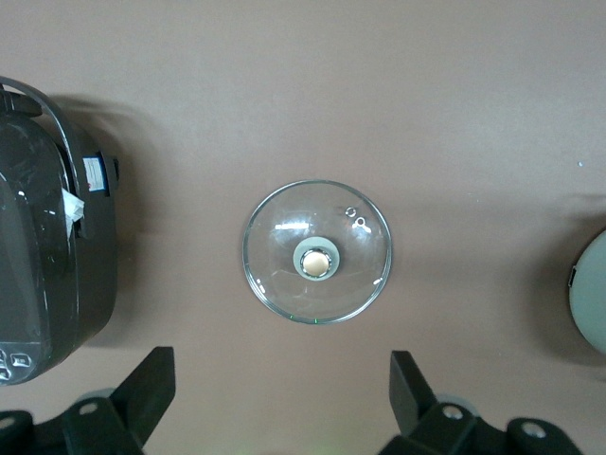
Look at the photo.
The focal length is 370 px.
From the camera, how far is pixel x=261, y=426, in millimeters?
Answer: 659 millimeters
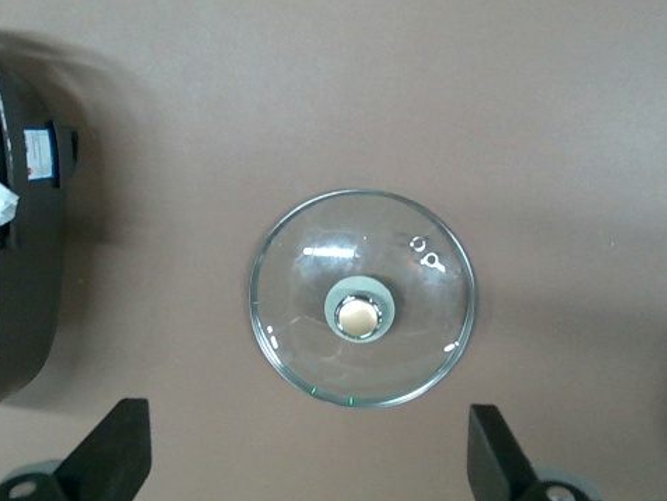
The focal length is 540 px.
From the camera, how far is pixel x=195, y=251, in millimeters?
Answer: 588 millimeters
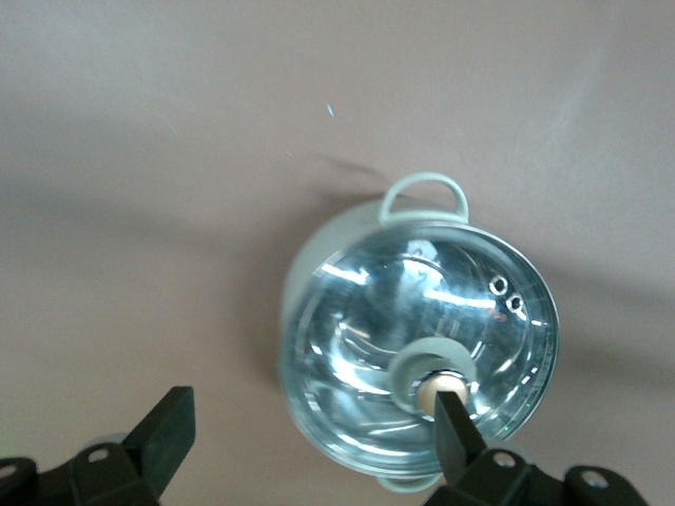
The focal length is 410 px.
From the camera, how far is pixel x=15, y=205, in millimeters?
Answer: 413 millimeters
